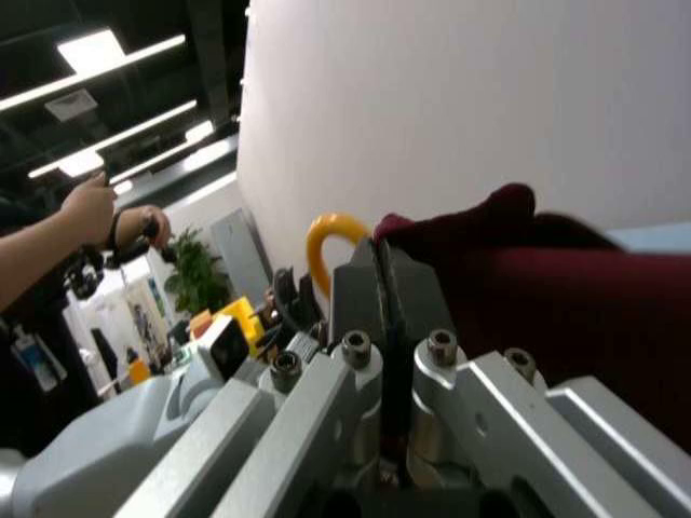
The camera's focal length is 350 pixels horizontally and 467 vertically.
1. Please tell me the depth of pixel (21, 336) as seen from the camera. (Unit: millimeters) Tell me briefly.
Pixel (21, 336) has a depth from the camera of 816 mm.
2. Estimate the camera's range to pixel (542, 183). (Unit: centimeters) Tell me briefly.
Along the camera's viewing axis, pixel (542, 183) is 73.6 cm out.
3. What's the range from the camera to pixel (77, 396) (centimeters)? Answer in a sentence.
The estimated depth of pixel (77, 396) from the camera is 88.0 cm.
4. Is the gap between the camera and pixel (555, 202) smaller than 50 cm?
no
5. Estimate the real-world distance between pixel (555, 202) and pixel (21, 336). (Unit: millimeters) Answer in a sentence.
Measured in 3D, the distance from pixel (555, 202) to pixel (21, 336) is 1218 mm.
